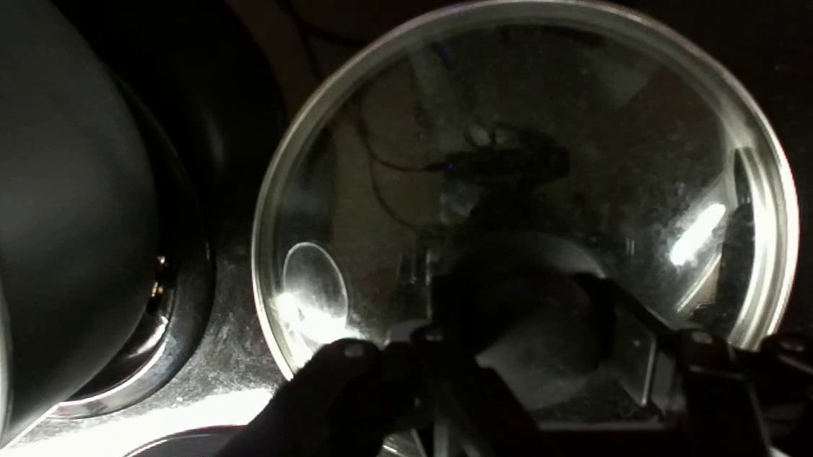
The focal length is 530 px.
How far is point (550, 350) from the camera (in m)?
0.140
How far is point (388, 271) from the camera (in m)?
0.222
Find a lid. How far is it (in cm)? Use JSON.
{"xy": [534, 118], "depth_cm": 19.7}
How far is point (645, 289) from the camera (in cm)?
21.3
